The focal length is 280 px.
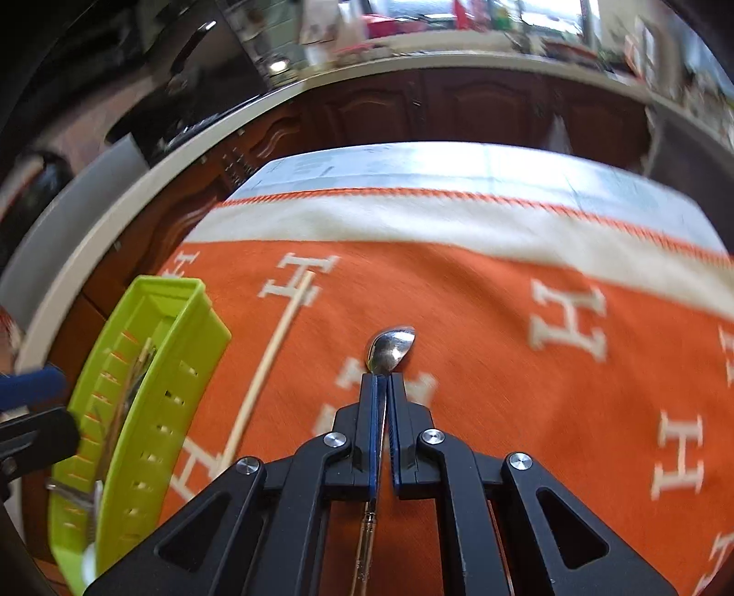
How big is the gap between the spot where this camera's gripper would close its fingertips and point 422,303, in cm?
4.7

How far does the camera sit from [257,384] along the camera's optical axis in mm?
130

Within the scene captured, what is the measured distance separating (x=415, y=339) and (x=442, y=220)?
0.087 m

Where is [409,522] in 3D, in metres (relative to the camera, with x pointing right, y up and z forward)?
(0.011, -0.076, 0.083)

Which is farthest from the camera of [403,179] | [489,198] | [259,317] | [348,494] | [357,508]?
[403,179]

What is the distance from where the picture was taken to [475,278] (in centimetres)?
13.8

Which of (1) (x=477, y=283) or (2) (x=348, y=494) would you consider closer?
(2) (x=348, y=494)

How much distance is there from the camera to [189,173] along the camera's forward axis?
0.380m

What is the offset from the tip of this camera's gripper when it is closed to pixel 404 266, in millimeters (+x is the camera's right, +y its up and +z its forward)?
(13, 63, 25)

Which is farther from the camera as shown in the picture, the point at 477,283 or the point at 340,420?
the point at 477,283

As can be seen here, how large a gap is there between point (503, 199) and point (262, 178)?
0.952 ft

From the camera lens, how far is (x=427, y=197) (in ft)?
0.624

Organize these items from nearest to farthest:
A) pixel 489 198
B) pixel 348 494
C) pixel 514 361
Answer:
pixel 348 494
pixel 514 361
pixel 489 198

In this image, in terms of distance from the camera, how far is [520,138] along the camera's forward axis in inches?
24.90

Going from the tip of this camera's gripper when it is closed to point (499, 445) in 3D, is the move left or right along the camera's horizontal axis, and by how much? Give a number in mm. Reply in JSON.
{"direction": "right", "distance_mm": 45}

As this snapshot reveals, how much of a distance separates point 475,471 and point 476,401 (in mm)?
44

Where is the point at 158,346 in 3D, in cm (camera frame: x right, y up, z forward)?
(-16.8, -2.4, 16.6)

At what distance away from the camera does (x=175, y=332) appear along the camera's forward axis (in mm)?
115

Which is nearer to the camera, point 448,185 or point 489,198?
point 489,198

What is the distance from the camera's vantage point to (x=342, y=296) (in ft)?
0.496

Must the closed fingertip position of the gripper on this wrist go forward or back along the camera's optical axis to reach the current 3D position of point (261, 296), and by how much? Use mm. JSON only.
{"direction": "forward", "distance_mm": 37}

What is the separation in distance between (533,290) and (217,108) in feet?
3.038

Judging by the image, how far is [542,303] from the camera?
12.1 cm

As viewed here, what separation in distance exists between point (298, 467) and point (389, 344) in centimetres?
7.0

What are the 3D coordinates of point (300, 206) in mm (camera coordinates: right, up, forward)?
(-68, 94, 222)

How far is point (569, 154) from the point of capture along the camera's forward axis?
1.938 ft

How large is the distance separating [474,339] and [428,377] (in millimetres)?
27
